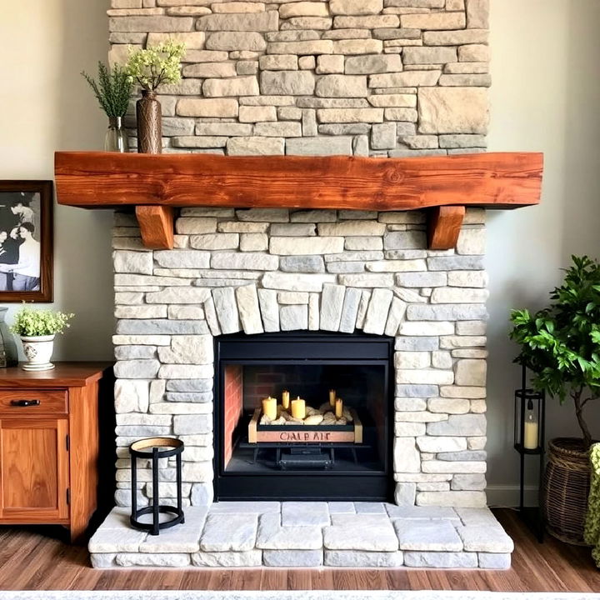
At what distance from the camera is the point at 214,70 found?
8.84 feet

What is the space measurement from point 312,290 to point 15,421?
1.41 m

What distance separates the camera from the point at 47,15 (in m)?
2.97

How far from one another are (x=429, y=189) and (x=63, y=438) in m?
1.88

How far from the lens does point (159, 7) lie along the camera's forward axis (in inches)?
106

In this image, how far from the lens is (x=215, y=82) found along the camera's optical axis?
8.84 feet

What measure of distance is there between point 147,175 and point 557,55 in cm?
205

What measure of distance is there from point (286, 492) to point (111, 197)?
61.1 inches

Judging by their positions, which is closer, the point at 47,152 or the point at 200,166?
the point at 200,166

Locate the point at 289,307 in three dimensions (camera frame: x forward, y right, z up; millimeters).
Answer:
(2727, -47, -32)

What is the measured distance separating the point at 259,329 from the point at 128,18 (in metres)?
1.51

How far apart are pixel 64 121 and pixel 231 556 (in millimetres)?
2195

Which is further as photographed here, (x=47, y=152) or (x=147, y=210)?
(x=47, y=152)

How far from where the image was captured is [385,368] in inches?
110

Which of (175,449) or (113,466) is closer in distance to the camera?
(175,449)

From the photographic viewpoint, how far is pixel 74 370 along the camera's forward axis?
110 inches

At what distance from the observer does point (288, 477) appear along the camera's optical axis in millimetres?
2836

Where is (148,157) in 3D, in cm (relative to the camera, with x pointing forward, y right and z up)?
(246, -62, 58)

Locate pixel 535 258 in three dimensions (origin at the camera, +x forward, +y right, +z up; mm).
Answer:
(2979, 1167, 205)

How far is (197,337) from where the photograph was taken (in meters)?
2.74

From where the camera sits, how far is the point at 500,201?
8.25 ft
